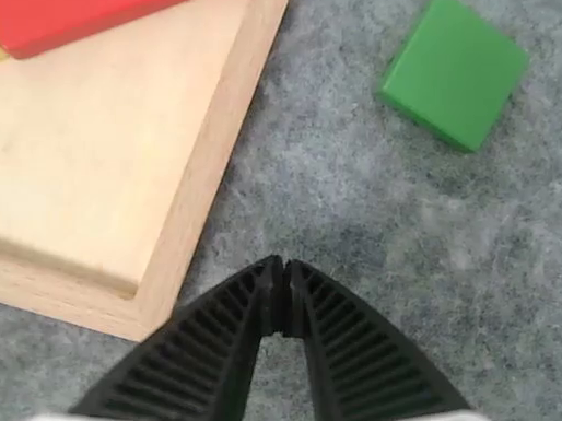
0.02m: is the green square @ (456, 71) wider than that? yes
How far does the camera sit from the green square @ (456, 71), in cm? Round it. 15cm
